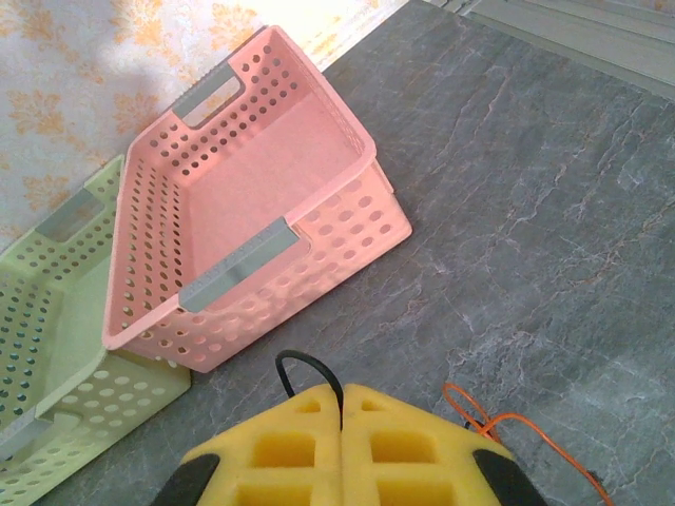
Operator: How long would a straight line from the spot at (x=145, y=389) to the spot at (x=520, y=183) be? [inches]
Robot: 11.7
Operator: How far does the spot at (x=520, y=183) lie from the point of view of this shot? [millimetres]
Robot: 264
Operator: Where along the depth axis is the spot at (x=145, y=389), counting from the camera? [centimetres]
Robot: 29.6
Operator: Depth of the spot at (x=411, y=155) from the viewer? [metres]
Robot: 0.332
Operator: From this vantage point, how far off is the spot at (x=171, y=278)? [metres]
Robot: 0.357
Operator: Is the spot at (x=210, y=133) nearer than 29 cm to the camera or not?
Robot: no
